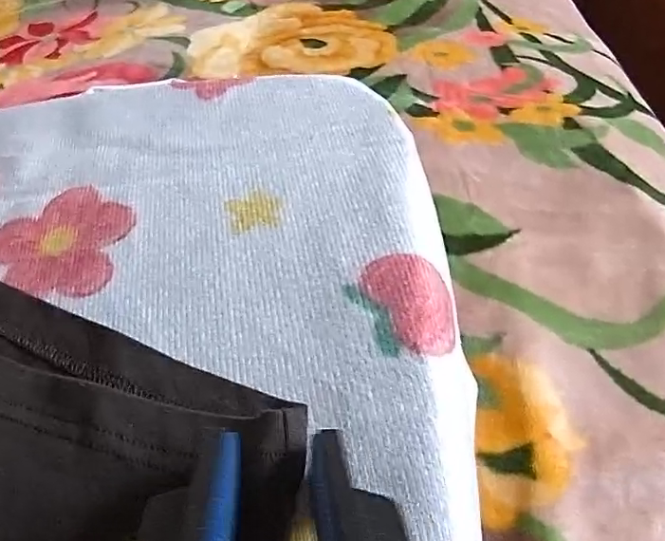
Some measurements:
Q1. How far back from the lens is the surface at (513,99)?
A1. 28.4 in.

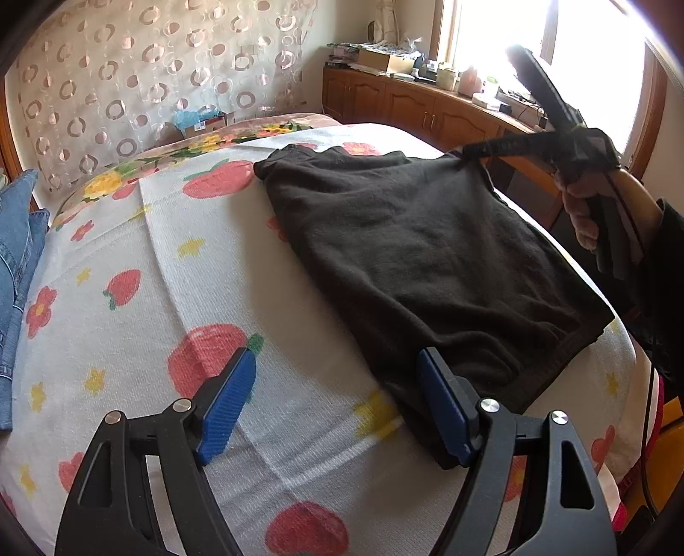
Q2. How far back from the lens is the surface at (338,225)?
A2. 5.9 in.

